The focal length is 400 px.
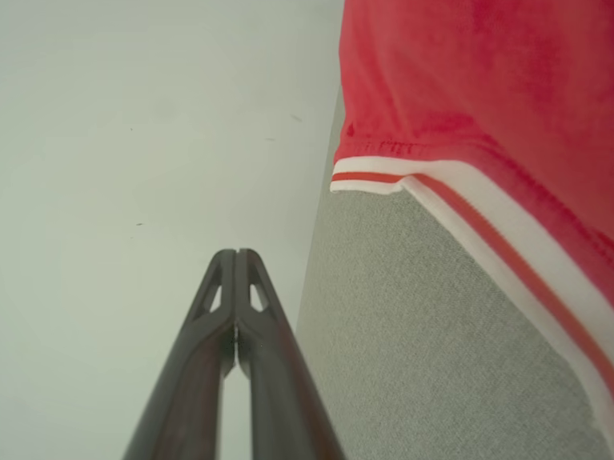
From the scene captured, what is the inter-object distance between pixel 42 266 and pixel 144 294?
0.180 meters

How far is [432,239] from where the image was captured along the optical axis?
22.3 centimetres

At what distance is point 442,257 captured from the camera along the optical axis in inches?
8.45

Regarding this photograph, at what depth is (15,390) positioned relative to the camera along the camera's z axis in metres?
0.759

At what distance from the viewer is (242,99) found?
1.758 feet

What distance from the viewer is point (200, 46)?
1.601ft

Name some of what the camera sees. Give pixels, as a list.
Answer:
- red garment (539,77)

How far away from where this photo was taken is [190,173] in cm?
58.1

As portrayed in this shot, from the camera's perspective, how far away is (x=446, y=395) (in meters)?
0.212

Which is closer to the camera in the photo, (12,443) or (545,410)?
(545,410)

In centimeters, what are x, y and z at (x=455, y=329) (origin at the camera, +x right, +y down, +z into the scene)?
(7.1, 4.8, 20.4)

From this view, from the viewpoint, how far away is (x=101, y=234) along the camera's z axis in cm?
60.3

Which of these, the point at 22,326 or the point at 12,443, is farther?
the point at 12,443

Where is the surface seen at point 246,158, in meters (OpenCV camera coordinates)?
(-0.091, -0.109, 0.585)

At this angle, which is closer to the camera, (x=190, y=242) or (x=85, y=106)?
(x=85, y=106)

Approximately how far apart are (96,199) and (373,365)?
48.8 cm

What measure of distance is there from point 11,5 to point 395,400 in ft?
1.906

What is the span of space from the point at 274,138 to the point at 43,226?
0.395 m
